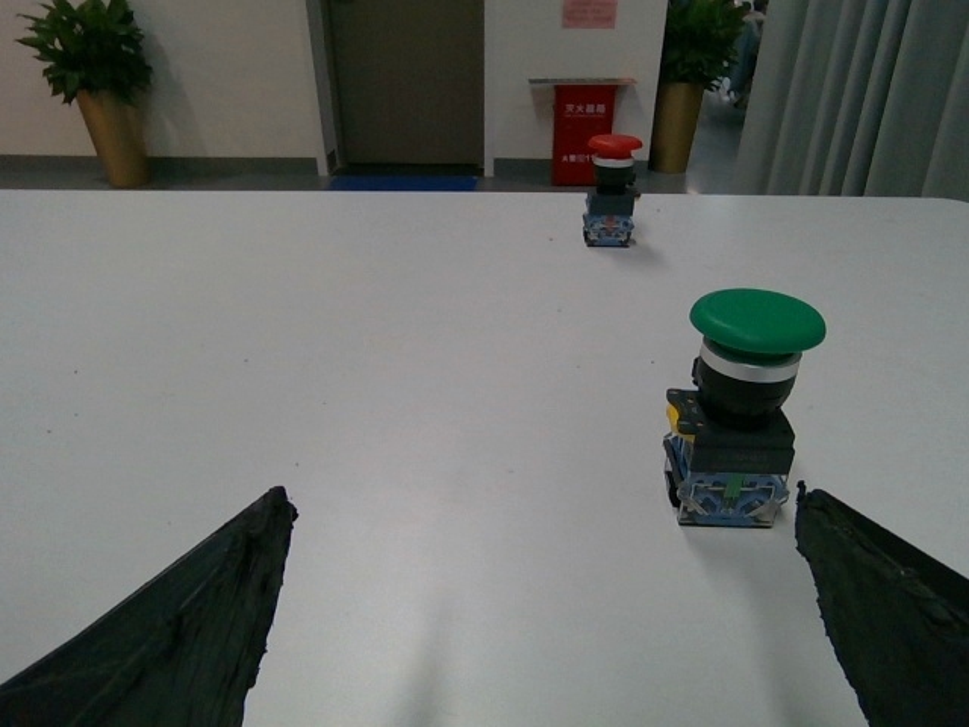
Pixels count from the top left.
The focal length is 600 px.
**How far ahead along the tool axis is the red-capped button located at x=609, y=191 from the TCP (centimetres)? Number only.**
36.8

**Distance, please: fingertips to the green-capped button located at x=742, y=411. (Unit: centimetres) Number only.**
11.7

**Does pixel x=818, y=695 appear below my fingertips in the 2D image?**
yes

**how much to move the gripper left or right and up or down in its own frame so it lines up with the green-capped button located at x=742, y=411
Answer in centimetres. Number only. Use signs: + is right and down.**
7.4, 3.7

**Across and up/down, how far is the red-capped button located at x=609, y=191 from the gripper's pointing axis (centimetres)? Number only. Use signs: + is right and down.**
8.1, 3.7

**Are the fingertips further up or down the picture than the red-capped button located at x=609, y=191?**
down

